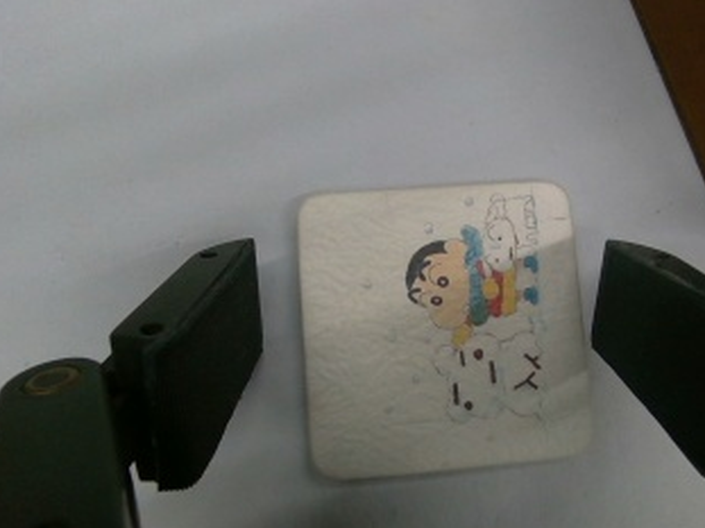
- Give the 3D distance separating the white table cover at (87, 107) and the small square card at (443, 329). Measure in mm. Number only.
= 89
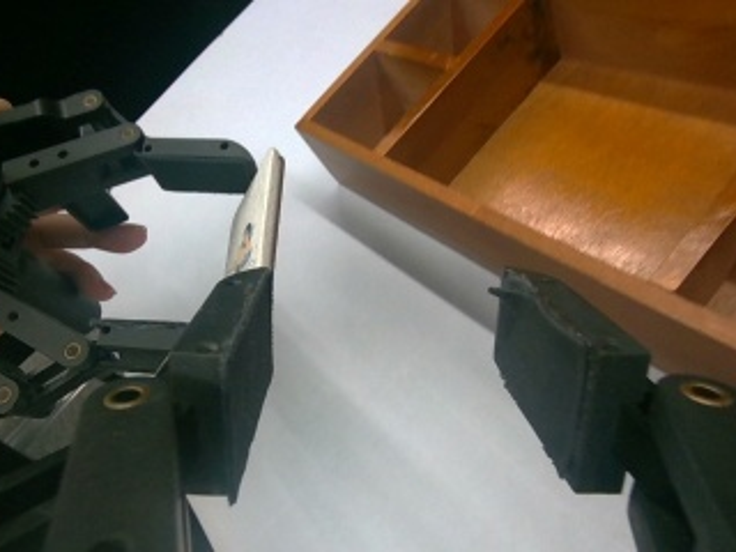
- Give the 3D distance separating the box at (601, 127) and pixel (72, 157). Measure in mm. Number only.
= 227
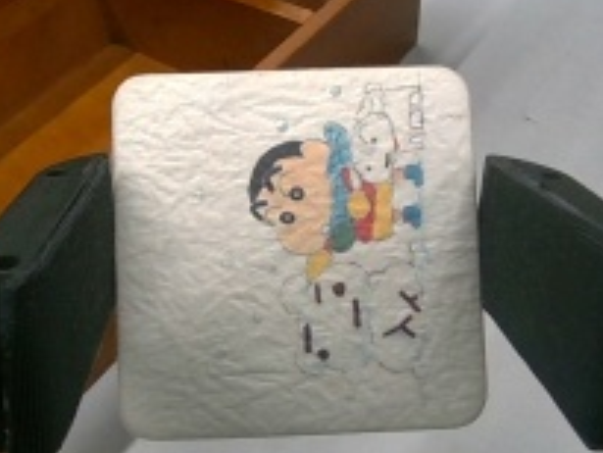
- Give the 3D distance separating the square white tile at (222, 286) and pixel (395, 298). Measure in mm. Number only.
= 25
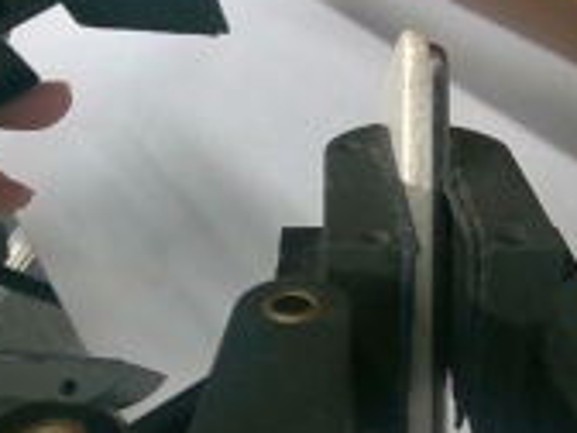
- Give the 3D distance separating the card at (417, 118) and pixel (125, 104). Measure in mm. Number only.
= 254
